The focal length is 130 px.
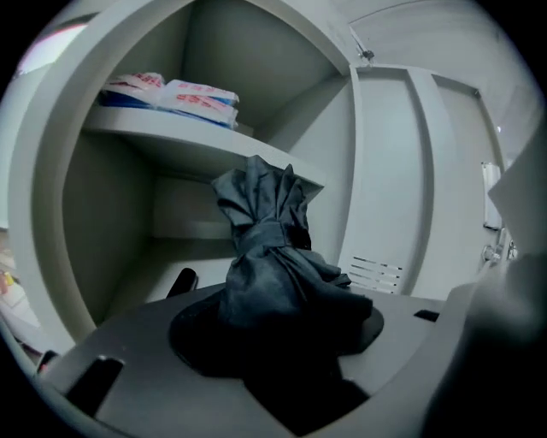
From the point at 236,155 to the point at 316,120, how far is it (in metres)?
0.19

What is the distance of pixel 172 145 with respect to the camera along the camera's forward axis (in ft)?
0.26

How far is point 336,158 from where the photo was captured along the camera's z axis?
0.561 ft

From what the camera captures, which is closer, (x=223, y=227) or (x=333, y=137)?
(x=333, y=137)

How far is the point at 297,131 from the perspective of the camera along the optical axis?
23.5 cm

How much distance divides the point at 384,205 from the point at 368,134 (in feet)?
0.33

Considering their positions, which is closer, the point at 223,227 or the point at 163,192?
the point at 163,192

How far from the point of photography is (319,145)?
194 mm

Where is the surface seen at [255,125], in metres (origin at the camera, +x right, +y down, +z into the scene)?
(-0.064, -0.319, 0.383)

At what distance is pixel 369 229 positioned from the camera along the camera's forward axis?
0.14m

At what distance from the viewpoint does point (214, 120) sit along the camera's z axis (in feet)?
0.27

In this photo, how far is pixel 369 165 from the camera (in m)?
0.14

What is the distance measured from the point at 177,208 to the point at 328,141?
1.438 ft

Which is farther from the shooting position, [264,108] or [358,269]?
[264,108]

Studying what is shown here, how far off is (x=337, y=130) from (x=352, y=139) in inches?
1.35

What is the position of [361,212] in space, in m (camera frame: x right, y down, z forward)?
(0.109, -0.007, 0.145)

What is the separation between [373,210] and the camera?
0.14m
